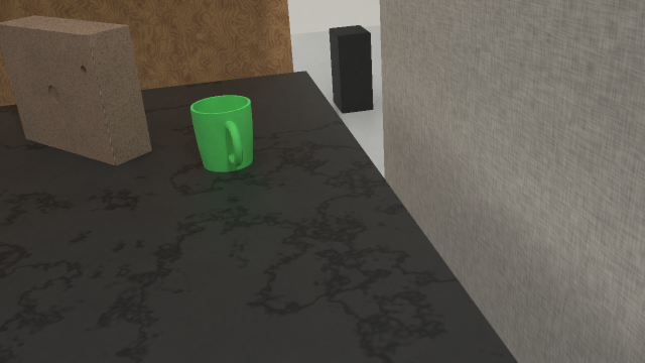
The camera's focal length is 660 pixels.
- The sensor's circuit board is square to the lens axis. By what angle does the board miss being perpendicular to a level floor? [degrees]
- Approx. 24°
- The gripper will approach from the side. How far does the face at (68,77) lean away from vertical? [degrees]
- Approx. 0°
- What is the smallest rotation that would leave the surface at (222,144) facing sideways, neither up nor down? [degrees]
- Approx. 5°
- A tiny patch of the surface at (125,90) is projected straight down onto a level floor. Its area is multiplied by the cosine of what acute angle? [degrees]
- Approx. 90°
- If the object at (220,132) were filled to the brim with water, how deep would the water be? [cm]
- Approx. 7 cm
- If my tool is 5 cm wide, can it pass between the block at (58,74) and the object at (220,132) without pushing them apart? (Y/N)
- Y
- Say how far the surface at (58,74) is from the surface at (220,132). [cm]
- Approx. 24 cm
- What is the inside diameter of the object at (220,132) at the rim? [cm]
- Approx. 7 cm
